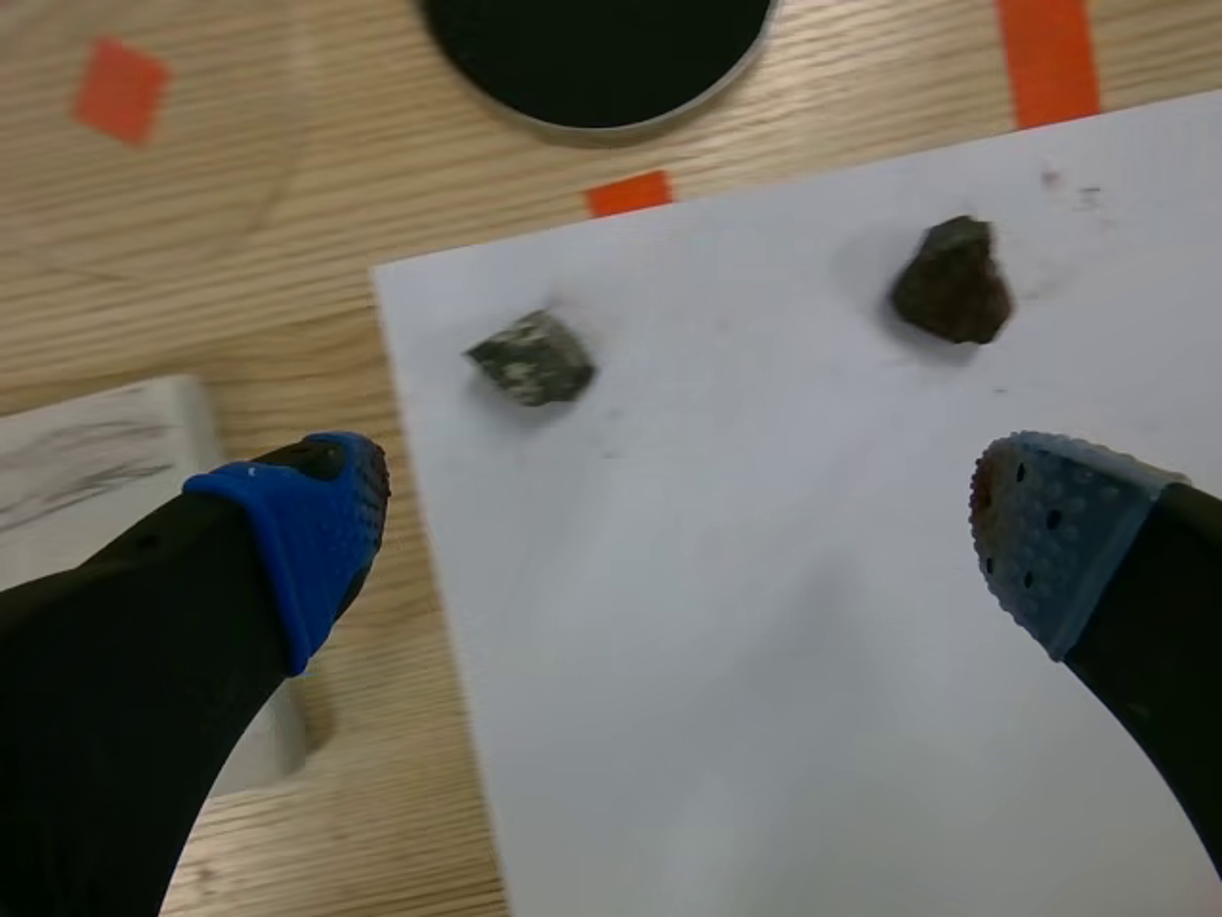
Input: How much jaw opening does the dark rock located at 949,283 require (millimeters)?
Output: Approximately 25 millimeters.
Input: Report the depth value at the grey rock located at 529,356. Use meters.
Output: About 0.159 meters from the camera.
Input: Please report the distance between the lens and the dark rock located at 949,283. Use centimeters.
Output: Its depth is about 16.1 centimeters.
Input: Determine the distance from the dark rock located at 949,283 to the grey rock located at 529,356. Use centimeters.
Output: My estimate is 9.2 centimeters.
